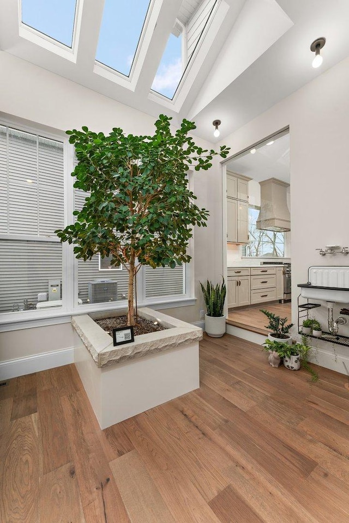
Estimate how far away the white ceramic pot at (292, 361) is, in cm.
207.0
